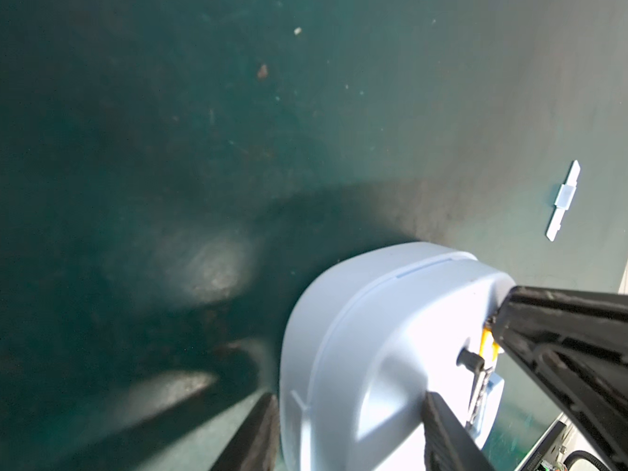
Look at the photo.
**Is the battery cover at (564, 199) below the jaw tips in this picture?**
no

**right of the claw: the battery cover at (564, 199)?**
yes

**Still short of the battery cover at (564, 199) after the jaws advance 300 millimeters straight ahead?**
no

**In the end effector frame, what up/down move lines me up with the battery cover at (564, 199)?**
8 millimeters up

